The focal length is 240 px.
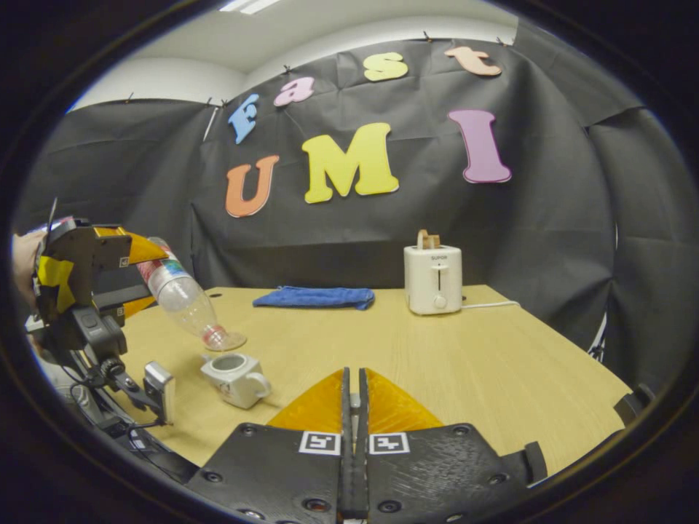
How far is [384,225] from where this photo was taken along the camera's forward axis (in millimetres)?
730

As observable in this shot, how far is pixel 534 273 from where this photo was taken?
21.77 inches

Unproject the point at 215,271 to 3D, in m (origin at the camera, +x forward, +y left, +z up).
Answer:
(1.024, 0.672, -0.051)

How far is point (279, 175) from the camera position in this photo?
2.879ft

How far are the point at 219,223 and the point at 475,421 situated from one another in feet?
3.885

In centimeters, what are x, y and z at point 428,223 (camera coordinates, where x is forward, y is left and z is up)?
(67.6, -24.1, 13.4)

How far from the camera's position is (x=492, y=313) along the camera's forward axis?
0.449 meters

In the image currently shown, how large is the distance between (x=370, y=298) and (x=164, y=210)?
3.742 ft

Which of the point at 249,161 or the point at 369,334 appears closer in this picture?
the point at 369,334

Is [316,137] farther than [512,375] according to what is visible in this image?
Yes

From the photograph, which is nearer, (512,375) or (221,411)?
(221,411)

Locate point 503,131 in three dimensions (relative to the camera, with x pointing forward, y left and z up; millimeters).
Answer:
(491, -470, 469)

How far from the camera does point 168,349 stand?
339mm

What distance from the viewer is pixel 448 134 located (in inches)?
23.17

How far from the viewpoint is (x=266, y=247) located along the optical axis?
2.917 ft

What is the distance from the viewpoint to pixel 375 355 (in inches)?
13.56

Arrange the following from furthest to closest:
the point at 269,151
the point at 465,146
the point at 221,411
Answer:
1. the point at 269,151
2. the point at 465,146
3. the point at 221,411

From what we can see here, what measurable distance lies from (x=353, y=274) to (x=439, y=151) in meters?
0.545

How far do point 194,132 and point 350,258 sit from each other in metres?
1.363

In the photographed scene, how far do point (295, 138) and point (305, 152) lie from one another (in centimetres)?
11.3

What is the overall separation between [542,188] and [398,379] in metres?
0.711

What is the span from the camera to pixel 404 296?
0.681m

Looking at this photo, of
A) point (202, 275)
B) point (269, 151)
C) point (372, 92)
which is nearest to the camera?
point (372, 92)
